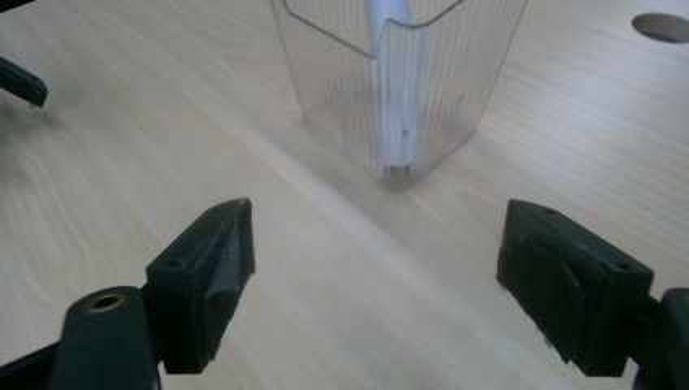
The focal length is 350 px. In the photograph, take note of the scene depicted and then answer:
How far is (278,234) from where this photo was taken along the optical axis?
204 mm

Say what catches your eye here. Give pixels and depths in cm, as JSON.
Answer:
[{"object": "handle", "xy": [394, 73], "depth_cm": 14.7}]

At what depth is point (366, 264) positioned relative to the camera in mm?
190

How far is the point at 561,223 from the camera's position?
0.261 ft

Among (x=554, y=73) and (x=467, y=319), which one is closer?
(x=467, y=319)

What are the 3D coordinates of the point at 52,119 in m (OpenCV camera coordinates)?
(-0.233, -0.060, 0.280)

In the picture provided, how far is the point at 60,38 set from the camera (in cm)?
35.6

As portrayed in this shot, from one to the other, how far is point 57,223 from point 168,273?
21.5 centimetres

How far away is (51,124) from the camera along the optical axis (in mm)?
277

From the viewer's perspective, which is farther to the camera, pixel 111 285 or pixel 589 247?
pixel 111 285

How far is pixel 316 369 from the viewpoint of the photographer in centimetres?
16.1

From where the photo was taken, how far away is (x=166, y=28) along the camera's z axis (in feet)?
1.156

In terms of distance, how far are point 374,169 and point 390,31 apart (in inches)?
3.86

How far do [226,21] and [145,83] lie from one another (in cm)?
10.7

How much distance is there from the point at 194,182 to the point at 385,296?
14.3 centimetres

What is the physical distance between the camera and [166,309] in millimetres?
65

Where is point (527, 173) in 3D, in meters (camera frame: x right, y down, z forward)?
(0.113, -0.013, 0.218)

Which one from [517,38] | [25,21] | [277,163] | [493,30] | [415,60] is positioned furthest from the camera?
[25,21]
